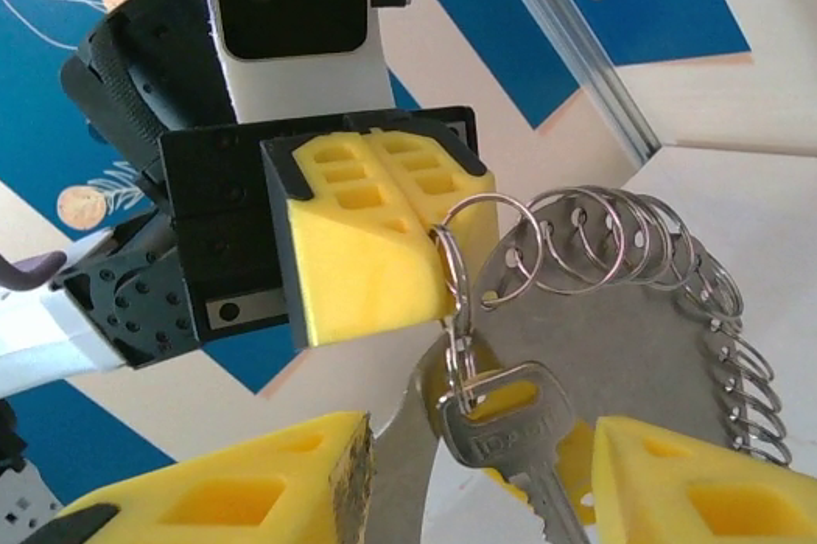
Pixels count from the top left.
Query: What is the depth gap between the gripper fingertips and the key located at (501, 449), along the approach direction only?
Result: 16 mm
